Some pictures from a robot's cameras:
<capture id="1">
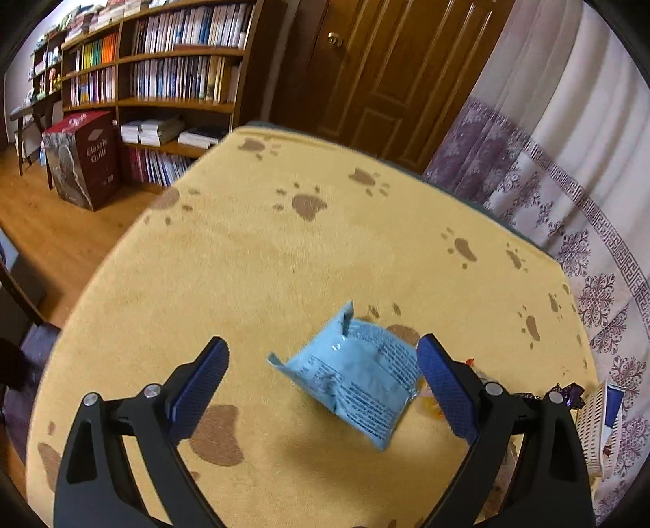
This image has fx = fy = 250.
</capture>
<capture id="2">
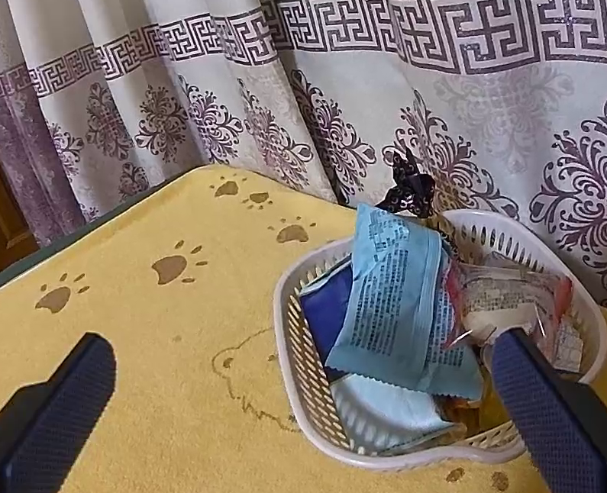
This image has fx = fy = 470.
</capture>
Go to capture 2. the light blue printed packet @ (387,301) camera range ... 22 centimetres
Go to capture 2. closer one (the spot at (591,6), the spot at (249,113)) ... The spot at (591,6)
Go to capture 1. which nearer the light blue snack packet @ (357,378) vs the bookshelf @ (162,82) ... The light blue snack packet
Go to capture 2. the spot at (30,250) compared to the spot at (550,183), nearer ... The spot at (550,183)
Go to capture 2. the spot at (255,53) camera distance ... 39 centimetres
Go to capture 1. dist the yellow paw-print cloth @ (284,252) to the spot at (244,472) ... 18 centimetres
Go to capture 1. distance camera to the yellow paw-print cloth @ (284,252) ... 23 centimetres
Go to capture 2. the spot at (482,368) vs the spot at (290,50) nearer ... The spot at (482,368)
